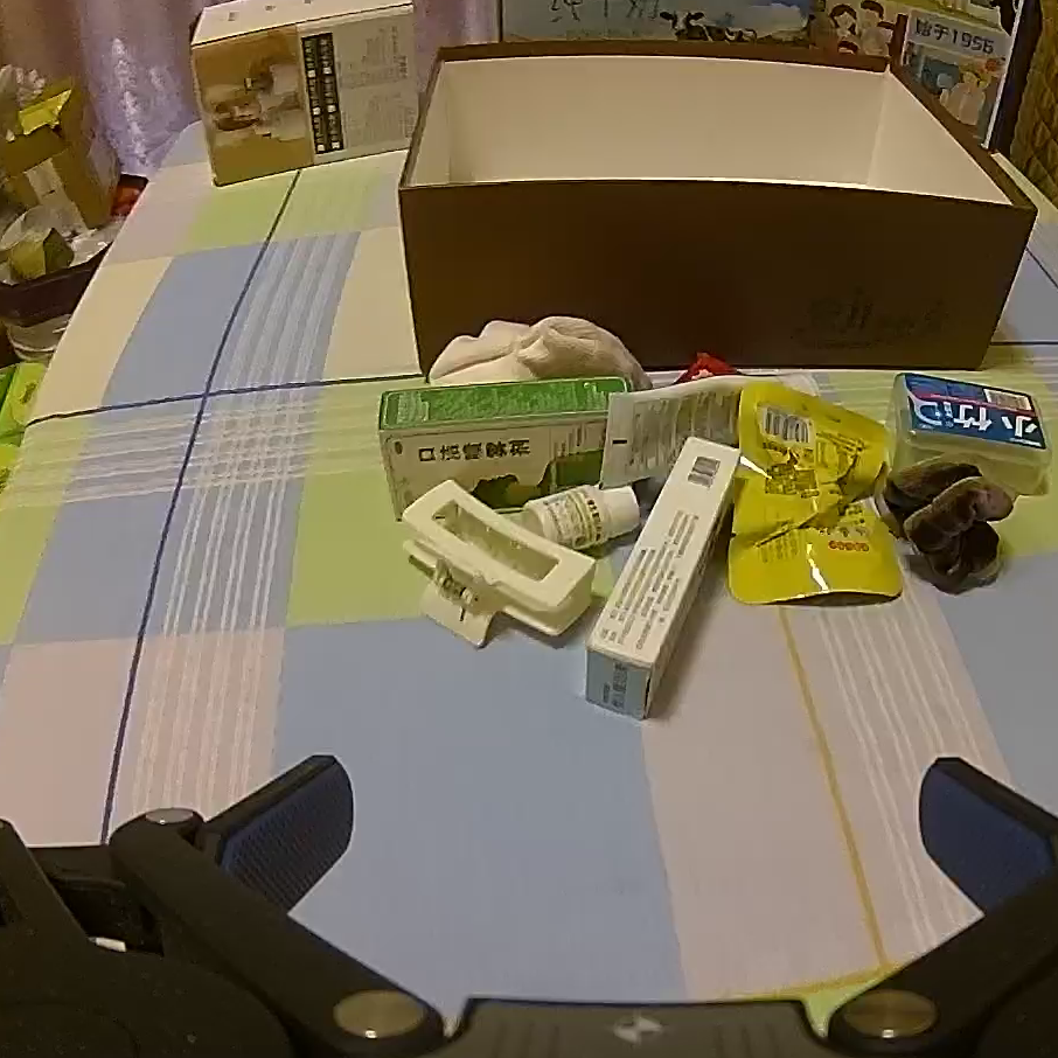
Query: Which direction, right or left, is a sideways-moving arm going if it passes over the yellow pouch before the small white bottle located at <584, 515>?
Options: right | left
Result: left
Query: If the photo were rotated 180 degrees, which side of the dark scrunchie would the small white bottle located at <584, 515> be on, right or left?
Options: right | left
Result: right
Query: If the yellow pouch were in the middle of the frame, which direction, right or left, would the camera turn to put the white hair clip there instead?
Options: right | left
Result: left
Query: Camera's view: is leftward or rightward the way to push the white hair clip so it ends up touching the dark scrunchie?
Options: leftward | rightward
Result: rightward
